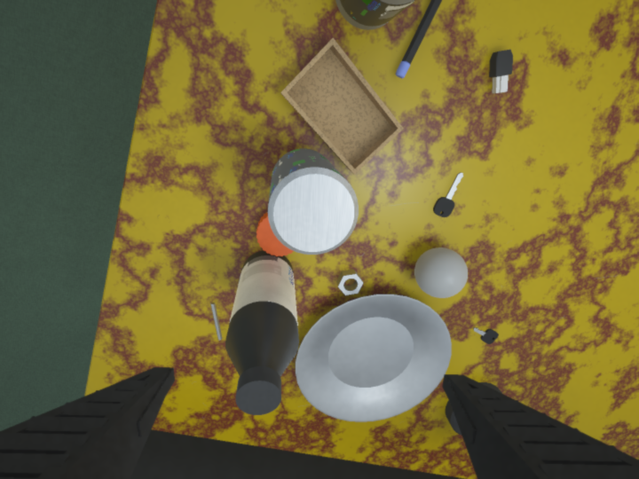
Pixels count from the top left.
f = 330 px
[request] The pencil @ (x=418, y=37) is how far from the camera?
[reply] Estimated at 30.5 centimetres.
[request] Is the can @ (x=311, y=203) more than 60 centimetres from where the picture was taken? (yes/no)
[reply] no
[request] Is it more than 20 centimetres from the camera to the tray @ (x=342, y=107)? (yes/no)
[reply] yes
[request] Distance of the key @ (x=446, y=200) relative to the pencil @ (x=418, y=37)?
[reply] They're about 16.5 centimetres apart.
[request] How far apart, point to point, are the tray @ (x=342, y=107) and the bottle @ (x=263, y=331)?
[reply] Roughly 22.1 centimetres in a straight line.
[request] Of the bottle @ (x=263, y=331) and the nut @ (x=351, y=287), which one is farther from the camera?
[reply] The nut lies farther out.
